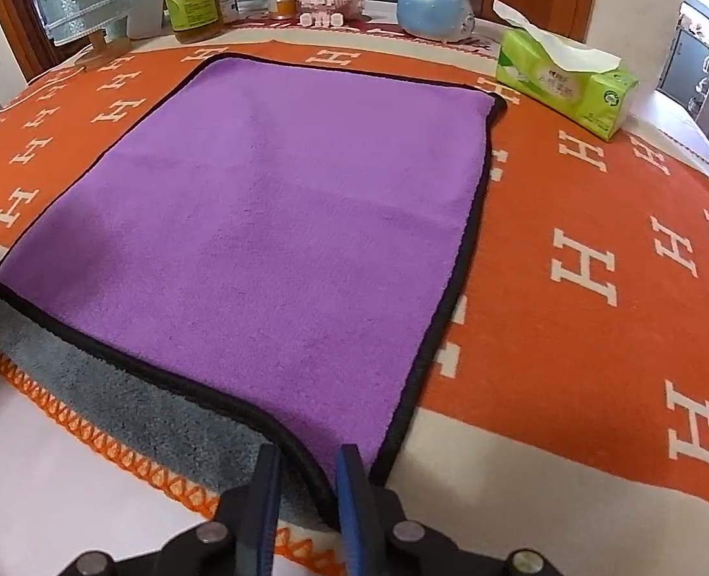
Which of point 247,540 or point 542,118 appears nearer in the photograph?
point 247,540

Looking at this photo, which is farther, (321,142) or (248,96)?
(248,96)

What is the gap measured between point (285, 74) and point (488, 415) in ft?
1.10

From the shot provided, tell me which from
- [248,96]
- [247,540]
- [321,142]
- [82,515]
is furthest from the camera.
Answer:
[248,96]

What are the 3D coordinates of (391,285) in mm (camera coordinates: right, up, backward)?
(18, 1, -189)

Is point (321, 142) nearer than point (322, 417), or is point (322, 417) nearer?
point (322, 417)

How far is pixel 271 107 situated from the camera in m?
0.29

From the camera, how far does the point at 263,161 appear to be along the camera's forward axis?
0.25 meters

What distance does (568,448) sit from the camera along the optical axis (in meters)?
0.15

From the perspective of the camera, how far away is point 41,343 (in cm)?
16.2

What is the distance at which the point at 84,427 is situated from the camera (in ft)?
0.47

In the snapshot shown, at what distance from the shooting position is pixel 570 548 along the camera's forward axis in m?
0.12

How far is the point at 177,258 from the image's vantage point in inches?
7.82

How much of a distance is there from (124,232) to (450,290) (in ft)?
0.63

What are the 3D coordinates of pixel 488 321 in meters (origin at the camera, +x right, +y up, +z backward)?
(0.065, -0.014, -0.183)

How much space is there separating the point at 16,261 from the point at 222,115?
7.70 inches

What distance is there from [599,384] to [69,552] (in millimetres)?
263

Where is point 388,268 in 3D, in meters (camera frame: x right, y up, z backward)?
(0.017, 0.010, -0.195)

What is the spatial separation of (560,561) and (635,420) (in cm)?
8.1

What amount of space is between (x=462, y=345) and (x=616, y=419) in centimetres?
8.9

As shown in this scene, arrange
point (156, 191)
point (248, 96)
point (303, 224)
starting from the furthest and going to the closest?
point (248, 96) → point (156, 191) → point (303, 224)

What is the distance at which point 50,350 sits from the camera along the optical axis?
15.9cm

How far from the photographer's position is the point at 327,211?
0.22 m
